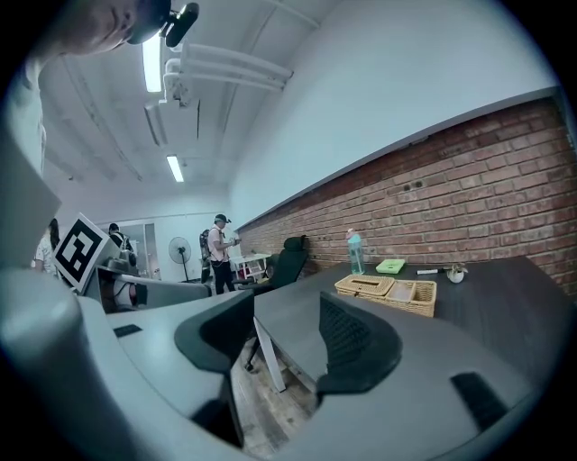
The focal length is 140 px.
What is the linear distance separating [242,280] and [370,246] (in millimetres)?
1266

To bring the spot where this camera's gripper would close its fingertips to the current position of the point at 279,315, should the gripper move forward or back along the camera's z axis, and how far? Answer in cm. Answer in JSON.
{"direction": "forward", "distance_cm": 37.2}

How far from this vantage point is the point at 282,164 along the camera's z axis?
1441mm

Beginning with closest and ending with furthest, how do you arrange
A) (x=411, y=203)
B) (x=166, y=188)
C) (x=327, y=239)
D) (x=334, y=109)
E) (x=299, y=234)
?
(x=411, y=203) < (x=334, y=109) < (x=327, y=239) < (x=299, y=234) < (x=166, y=188)

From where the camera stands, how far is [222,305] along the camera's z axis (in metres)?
0.063

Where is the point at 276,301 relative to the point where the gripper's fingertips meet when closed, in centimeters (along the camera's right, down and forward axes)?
(-4.9, 30.4, 50.0)

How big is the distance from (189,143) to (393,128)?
290.9cm

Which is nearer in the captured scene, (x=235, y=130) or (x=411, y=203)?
(x=411, y=203)

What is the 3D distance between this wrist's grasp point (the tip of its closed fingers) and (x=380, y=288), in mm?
401

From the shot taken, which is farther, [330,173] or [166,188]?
[166,188]

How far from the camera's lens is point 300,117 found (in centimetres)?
108.3

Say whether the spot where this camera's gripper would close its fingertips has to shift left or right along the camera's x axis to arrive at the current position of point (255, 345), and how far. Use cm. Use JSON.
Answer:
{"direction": "left", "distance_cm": 29.2}

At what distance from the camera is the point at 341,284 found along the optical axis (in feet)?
1.455

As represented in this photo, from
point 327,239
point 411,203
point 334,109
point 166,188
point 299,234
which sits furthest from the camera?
point 166,188

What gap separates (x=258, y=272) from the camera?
2102 millimetres

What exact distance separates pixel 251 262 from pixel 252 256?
283 mm

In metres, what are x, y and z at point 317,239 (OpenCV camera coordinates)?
(0.294, 0.126, 1.315)

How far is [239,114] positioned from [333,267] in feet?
8.673

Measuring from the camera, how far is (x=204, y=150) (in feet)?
8.523

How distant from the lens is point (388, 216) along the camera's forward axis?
2.438 feet

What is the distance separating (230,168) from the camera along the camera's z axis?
3.615 meters

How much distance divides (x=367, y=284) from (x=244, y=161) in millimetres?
2970

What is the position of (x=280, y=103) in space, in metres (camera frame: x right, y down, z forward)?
(-0.086, -1.510, 1.309)

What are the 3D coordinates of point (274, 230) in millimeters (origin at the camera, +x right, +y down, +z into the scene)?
(-208, 58, 2095)

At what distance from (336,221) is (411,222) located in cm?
56.4

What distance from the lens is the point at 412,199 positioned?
605 mm
